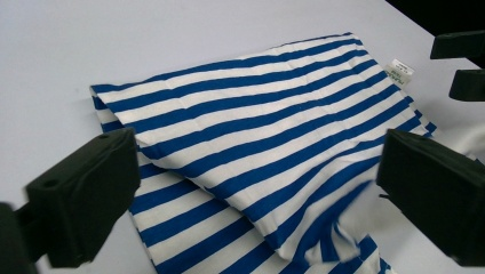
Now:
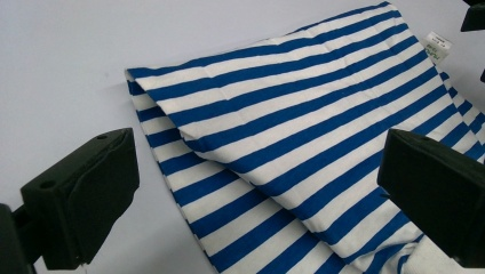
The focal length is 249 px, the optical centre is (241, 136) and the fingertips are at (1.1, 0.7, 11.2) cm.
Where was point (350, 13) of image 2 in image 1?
[315, 39]
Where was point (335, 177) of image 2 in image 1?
[282, 187]
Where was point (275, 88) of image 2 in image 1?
[234, 99]
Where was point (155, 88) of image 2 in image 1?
[114, 101]
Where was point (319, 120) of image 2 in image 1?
[272, 133]
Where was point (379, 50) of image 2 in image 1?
[341, 69]
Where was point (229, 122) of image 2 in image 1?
[185, 129]
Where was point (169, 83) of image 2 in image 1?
[129, 96]
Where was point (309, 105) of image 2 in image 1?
[265, 119]
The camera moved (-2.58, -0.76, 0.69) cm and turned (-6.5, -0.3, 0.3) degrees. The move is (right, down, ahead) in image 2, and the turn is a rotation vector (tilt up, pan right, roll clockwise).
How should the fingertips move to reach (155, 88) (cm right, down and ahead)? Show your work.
In image 1: (114, 101)
Lens distortion: small
With the camera's turn undone = (114, 101) rotated by (6.5, 0.3, -0.3) degrees = (113, 72)
Parallax in x = 113 - 155 = -42 px
Pixels from centre = 113 - 241 = -128 px
Depth = (focal length * move right - pixels from centre * move ahead) / parallax = (249 * (-2.58) - (-128) * 0.69) / (-42) = (-642.42 - (-88.32)) / (-42) = -554.1 / (-42) = 13.2 cm
Right of the camera = (x - centre x) * depth / focal length = (155 - 241) * 13.2 / 249 = -4.6 cm
Down from the camera = (y - centre y) * depth / focal length = (88 - 136) * 13.2 / 249 = -2.5 cm
Offset = (right, down, depth) - fingertips = (-4.6, -2.5, 13.2) - (1.1, 0.7, 11.2) = (-5.7, -3.2, 2.0) cm
Would the fingertips close on that exact spot? no
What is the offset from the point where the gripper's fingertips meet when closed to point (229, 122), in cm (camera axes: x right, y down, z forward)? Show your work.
In image 1: (185, 129)
Lens distortion: small
With the camera's turn undone = (185, 129) rotated by (6.5, 0.3, -0.3) degrees = (186, 101)
Parallax in x = 186 - 229 = -43 px
Pixels from centre = 186 - 241 = -55 px
Depth = (focal length * move right - pixels from centre * move ahead) / parallax = (249 * (-2.58) - (-55) * 0.69) / (-43) = (-642.42 - (-37.95)) / (-43) = -604.47 / (-43) = 14.1 cm
Right of the camera = (x - centre x) * depth / focal length = (229 - 241) * 14.1 / 249 = -0.7 cm
Down from the camera = (y - centre y) * depth / focal length = (122 - 136) * 14.1 / 249 = -0.8 cm
Offset = (right, down, depth) - fingertips = (-0.7, -0.8, 14.1) - (1.1, 0.7, 11.2) = (-1.8, -1.5, 2.9) cm
Would the fingertips close on that exact spot? no
